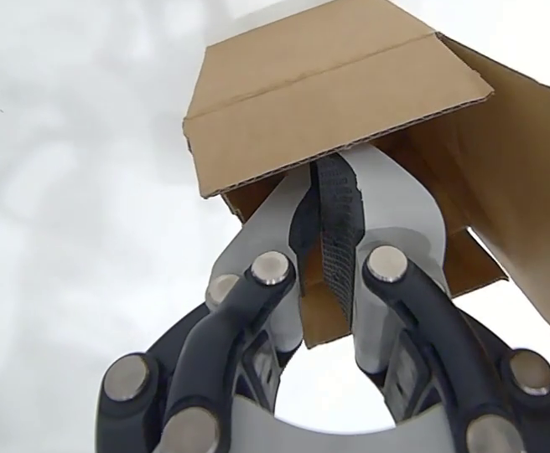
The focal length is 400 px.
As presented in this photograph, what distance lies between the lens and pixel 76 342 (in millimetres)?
316

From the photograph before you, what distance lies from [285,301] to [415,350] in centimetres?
2.8

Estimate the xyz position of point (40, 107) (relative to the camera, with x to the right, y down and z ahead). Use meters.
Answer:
(-0.110, -0.056, 0.204)

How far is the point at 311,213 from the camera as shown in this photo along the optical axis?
11.3 centimetres

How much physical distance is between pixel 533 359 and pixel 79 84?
0.686 feet

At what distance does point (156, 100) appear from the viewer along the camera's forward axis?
0.203 meters

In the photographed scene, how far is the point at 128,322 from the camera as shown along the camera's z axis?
12.06 inches

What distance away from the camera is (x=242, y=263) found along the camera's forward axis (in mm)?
97

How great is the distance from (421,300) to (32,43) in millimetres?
196

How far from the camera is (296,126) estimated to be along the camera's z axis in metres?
0.099

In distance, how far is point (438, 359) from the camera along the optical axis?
7.0 centimetres

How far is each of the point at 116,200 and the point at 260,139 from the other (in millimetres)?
162

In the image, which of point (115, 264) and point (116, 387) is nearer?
point (116, 387)

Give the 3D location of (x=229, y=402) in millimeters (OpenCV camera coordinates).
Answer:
(-7, 28, 71)

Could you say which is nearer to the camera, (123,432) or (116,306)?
(123,432)

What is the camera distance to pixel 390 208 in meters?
0.094

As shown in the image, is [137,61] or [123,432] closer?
[123,432]
